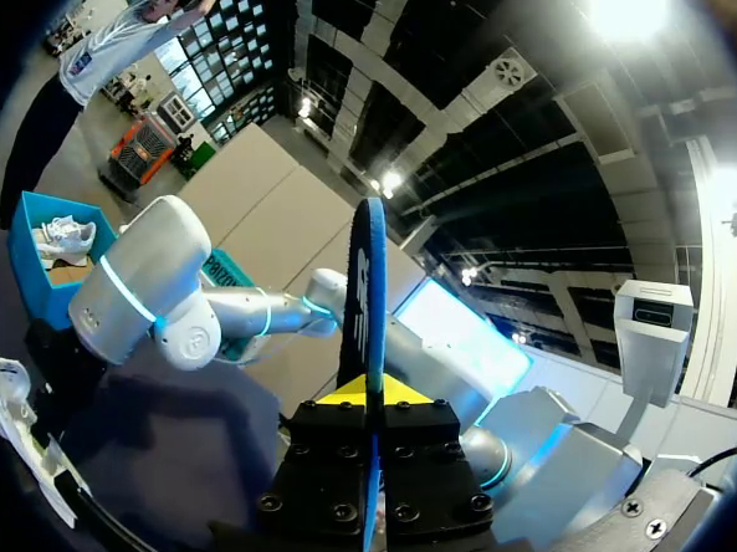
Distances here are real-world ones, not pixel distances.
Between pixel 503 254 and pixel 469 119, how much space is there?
349.6 cm

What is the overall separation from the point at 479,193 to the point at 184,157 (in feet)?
23.390

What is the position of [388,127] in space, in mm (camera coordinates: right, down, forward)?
(433, -3425, 5368)

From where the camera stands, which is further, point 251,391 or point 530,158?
point 530,158

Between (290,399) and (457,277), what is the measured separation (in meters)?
6.847

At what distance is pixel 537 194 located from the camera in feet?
13.023

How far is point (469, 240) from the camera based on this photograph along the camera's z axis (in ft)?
21.442

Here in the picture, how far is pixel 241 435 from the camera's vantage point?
1.947ft

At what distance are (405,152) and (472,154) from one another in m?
1.615

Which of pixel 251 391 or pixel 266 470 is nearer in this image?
pixel 266 470

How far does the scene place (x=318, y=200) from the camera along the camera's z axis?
225.4cm

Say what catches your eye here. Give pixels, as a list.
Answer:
- insole (374,282)

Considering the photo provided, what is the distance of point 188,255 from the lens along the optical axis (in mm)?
222

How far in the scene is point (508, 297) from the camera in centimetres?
678.6

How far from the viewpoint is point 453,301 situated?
76.05 inches

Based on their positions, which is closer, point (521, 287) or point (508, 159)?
point (508, 159)

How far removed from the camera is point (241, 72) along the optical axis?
16.769 ft

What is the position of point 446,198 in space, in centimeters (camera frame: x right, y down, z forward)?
(190.2, -190.0, 603.1)
